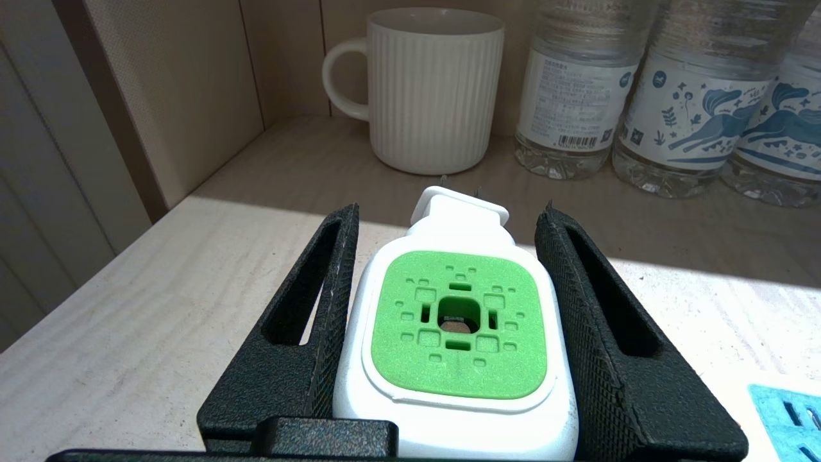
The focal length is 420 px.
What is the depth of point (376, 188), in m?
0.29
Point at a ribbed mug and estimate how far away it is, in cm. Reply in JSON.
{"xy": [436, 90], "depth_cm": 27.8}
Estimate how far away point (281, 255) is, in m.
0.23
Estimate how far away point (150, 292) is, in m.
0.21
